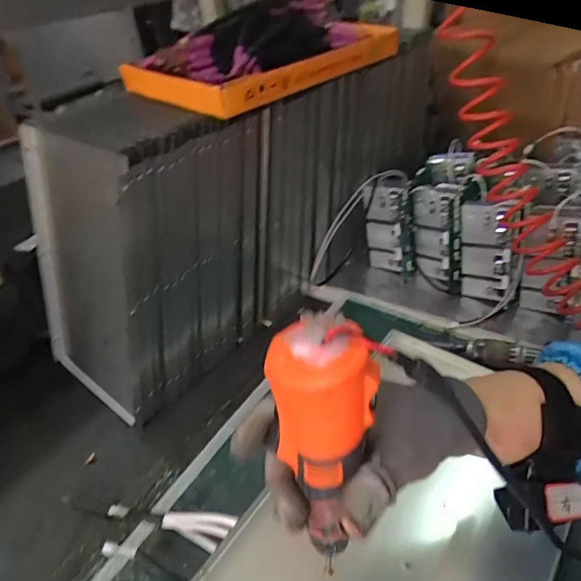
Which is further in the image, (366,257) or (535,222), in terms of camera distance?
(366,257)

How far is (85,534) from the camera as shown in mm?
563

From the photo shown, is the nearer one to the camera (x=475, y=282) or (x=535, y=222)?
(x=535, y=222)

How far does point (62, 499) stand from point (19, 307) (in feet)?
1.223

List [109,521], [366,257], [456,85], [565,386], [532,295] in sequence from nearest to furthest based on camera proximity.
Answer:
[565,386] → [109,521] → [456,85] → [532,295] → [366,257]

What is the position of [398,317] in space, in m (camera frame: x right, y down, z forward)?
(0.197, 0.050, 0.828)

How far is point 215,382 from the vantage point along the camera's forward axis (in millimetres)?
714

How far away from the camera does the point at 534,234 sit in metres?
0.732

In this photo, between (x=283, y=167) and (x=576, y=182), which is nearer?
(x=283, y=167)

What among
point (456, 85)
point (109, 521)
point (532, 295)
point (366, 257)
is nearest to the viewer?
point (109, 521)

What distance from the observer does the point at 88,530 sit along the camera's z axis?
56.5 cm

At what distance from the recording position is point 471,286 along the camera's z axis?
848 mm

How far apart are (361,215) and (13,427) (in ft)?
2.306

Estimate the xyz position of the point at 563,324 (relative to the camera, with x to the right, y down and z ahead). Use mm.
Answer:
(481, 59, 796)

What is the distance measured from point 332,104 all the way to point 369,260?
0.346m

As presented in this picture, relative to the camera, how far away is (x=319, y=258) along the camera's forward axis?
2.930 ft

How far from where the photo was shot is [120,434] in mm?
672

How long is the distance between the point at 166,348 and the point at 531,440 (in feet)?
1.686

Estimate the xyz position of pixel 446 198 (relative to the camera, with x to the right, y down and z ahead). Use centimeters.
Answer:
(27.8, -16.3, 80.8)

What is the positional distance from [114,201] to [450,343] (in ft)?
1.790

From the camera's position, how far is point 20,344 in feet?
2.493

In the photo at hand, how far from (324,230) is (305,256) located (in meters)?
0.062

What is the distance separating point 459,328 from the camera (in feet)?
2.573
